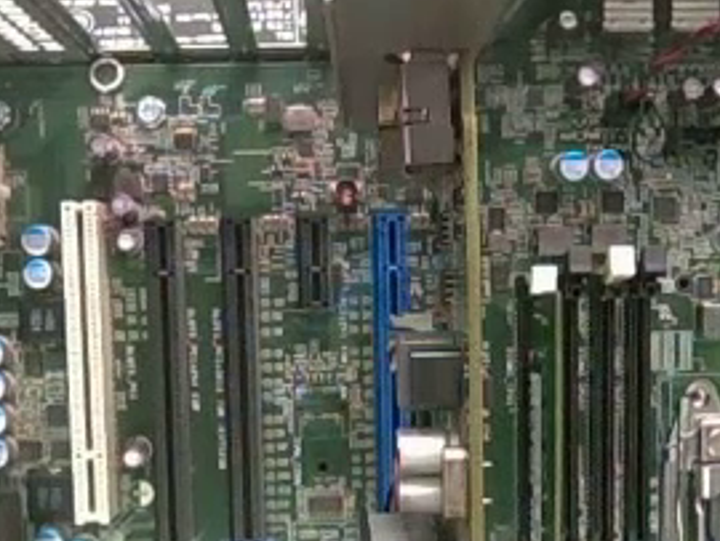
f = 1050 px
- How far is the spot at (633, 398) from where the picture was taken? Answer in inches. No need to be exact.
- 12 in from the camera.
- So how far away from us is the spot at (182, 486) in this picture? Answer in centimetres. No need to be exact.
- 29 cm, roughly.
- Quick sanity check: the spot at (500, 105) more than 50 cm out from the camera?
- no
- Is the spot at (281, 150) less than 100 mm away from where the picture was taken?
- no
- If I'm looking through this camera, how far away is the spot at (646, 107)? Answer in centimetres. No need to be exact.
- 29 cm, roughly.
